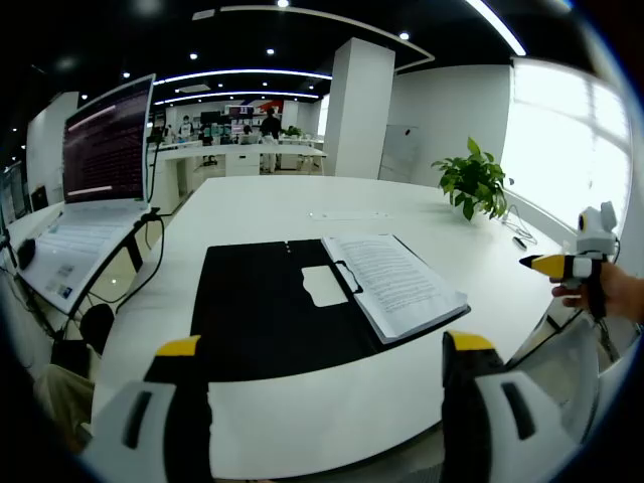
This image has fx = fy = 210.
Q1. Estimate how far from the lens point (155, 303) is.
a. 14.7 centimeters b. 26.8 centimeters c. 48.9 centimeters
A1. b

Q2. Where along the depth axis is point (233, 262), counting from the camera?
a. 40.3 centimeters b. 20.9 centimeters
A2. a

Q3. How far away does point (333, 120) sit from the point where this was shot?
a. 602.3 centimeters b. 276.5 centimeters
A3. b

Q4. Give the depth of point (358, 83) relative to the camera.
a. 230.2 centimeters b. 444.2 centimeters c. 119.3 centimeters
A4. a

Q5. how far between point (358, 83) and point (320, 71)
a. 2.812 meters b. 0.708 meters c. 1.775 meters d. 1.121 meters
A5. a

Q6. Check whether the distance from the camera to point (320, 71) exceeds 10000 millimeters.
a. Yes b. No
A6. b

